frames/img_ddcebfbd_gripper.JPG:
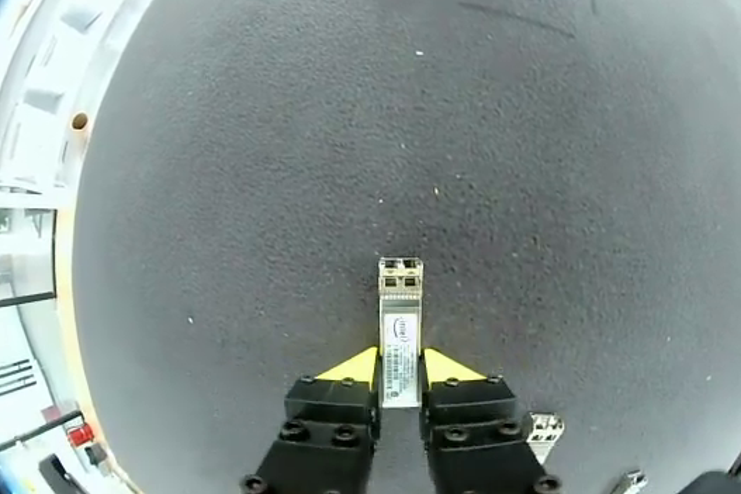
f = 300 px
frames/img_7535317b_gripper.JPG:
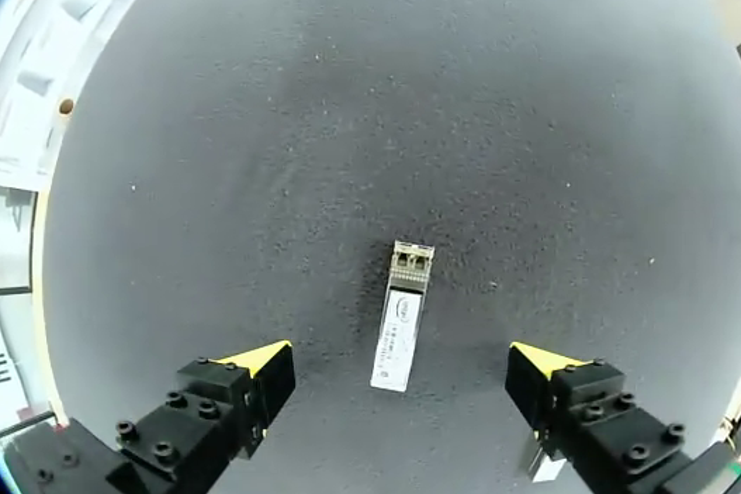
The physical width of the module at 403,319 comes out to 1.4 centimeters.
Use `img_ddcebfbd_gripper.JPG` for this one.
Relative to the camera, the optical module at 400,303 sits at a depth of 10.0 centimeters.
